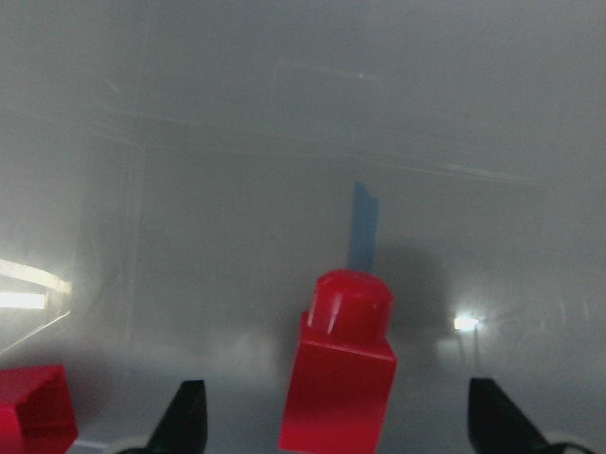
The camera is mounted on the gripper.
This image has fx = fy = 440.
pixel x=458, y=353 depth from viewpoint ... 0.174 m
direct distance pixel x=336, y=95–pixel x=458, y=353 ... 0.111 m
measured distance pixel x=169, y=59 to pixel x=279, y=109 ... 0.044 m
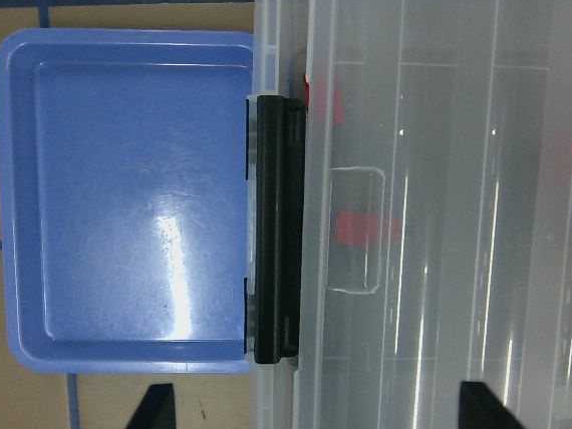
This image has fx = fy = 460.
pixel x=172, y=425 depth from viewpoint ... 0.140 m
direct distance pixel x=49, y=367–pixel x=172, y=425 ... 0.388 m
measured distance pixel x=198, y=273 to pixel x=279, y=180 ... 0.213 m
